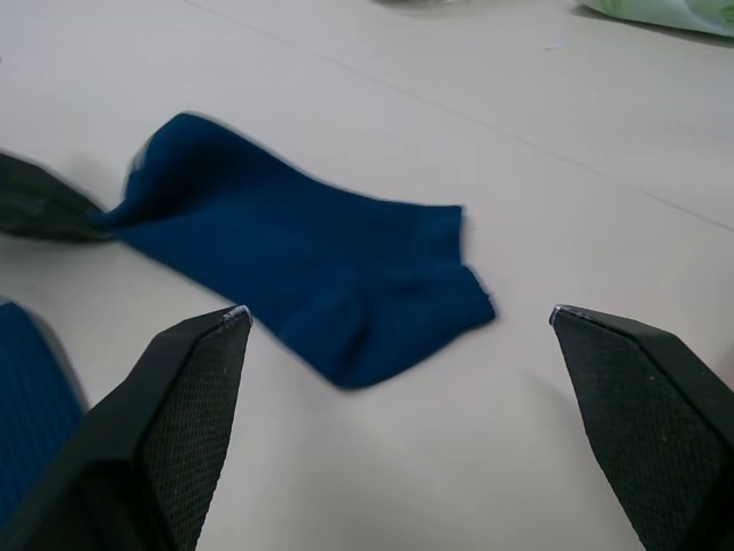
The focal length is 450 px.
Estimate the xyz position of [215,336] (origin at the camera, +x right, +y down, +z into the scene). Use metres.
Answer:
(-0.027, 0.011, 0.081)

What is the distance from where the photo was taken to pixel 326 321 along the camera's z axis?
0.167m

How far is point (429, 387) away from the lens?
15.0 centimetres

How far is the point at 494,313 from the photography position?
0.545 feet

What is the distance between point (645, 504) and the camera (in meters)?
0.069

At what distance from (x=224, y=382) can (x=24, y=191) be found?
169 millimetres

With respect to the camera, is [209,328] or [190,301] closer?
[209,328]

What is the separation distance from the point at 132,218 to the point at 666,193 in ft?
0.826

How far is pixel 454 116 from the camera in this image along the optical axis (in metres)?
0.260

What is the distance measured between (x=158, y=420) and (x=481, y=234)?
0.163 metres

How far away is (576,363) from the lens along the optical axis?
9.2 cm

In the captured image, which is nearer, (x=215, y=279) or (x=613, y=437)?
(x=613, y=437)

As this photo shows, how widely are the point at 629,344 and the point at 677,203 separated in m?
0.171

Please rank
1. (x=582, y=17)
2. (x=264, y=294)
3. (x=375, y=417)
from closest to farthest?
(x=375, y=417) → (x=264, y=294) → (x=582, y=17)

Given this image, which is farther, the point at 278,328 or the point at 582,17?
the point at 582,17

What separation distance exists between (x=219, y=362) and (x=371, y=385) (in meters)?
0.079

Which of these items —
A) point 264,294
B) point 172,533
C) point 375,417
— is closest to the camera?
point 172,533

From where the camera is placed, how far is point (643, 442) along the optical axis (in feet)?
0.228

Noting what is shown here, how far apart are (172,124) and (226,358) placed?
0.163 meters

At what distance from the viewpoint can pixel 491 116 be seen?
10.18 inches

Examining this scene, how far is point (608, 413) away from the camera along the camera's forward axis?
0.261ft

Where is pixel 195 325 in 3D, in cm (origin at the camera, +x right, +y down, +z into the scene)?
(-3.1, 0.9, 8.2)

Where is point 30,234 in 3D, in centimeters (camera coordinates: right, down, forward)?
(-15.1, -1.8, 20.0)
